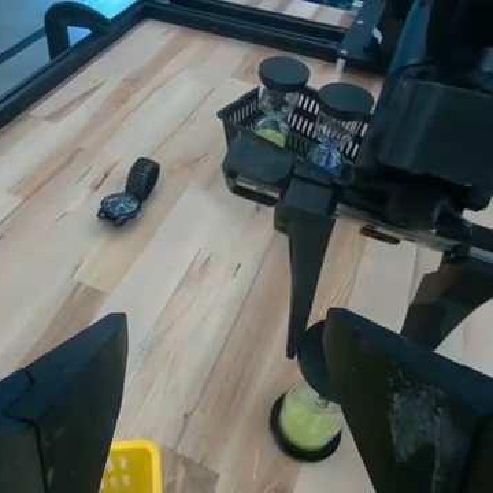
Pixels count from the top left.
Splitting the photo into two halves along a vertical line through the gripper, is the black lid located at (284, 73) missing from the left or right part?
[A] left [B] right
[A]

If horizontal pixel positions are counted from the image's right edge, is the black lid's value smaller or larger than the gripper's?
[A] smaller [B] larger
[A]

